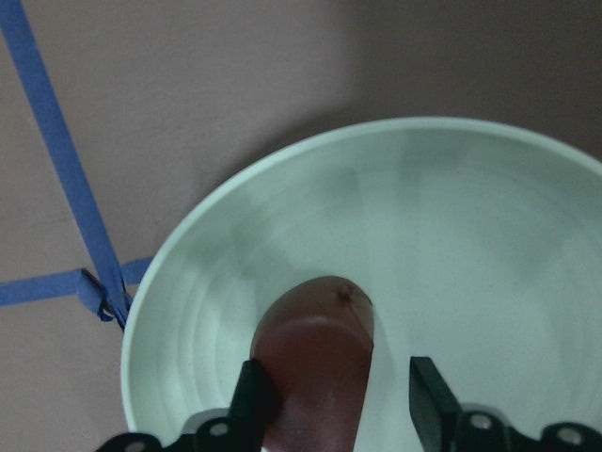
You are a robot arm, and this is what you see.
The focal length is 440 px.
[request] So how far is the point at column 201, row 218 from the point at column 75, row 413? (in cm)
[reply] 12.6 cm
[request] How far off is the point at column 489, row 259 from whoever took this picture? (in cm)
[reply] 15.5 cm
[request] Is the distance from the camera to the point at column 75, row 413 smaller than the distance from the camera to the point at column 201, row 218? Yes or no?
[reply] No
[request] If I drew a straight line from the point at column 49, row 170 to the point at column 489, row 259, how long would it be? (in cm)
[reply] 16.1 cm
